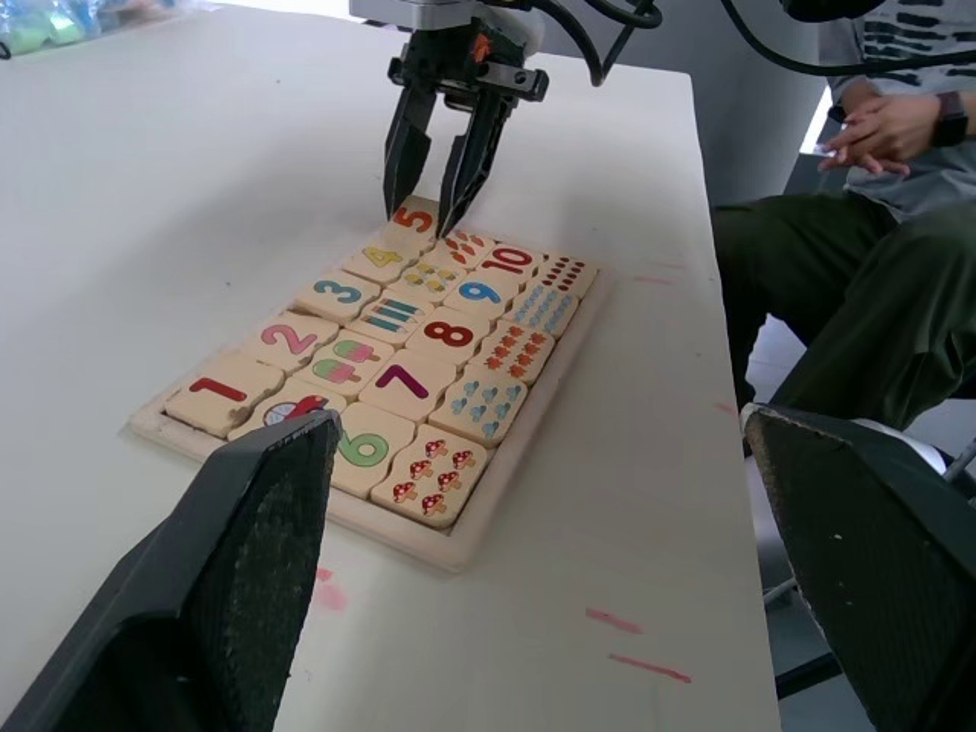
Q1. need width of the tile at 435,473
In inches, please. Answer in JSON.
A1. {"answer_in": 1.1}

Q2. Out of the tile at 435,473 and the puzzle board, which is closer in? Answer in JSON.
A2. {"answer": "tile"}

